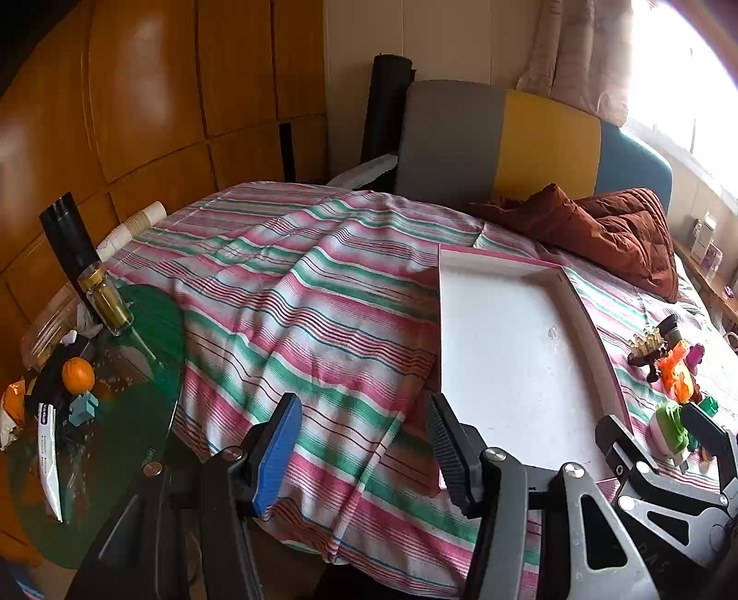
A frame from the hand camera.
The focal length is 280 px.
> is the camera less than 390 millimetres away from point x=583, y=424
Return a boolean.
True
> Looking at this photo, what's the depth of point x=347, y=324 in millimeters?
297 millimetres
> Which has more distance from the camera: point x=476, y=161 or point x=225, y=379?
Point x=476, y=161
> Camera-to-point x=239, y=171 range in millimeters?
882 millimetres
> Is the camera closer to point x=324, y=201 than to point x=259, y=403? Return a boolean.
False
> Distance, point x=239, y=171 to point x=225, y=379 in millimeters?
958 millimetres
